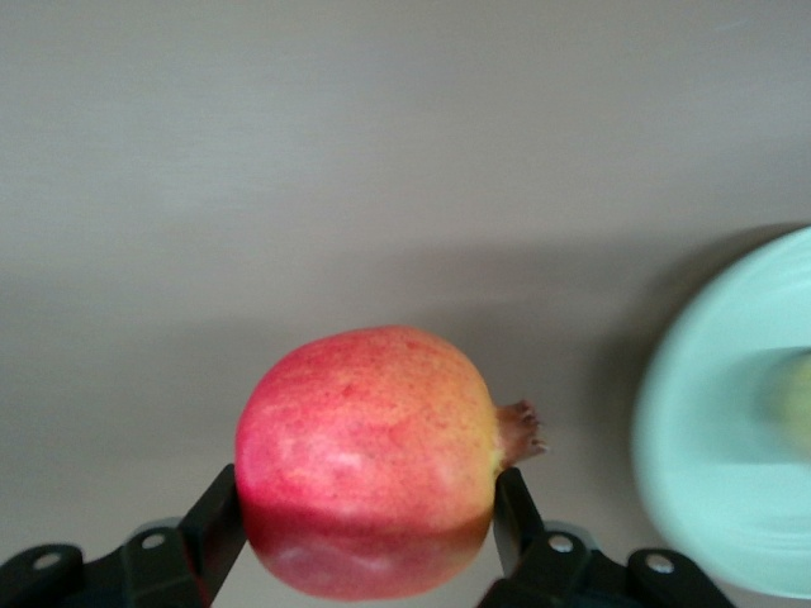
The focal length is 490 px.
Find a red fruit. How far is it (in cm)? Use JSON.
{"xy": [375, 443], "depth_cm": 11.6}
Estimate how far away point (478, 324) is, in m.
0.282
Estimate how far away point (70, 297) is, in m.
0.281
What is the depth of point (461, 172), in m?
0.265
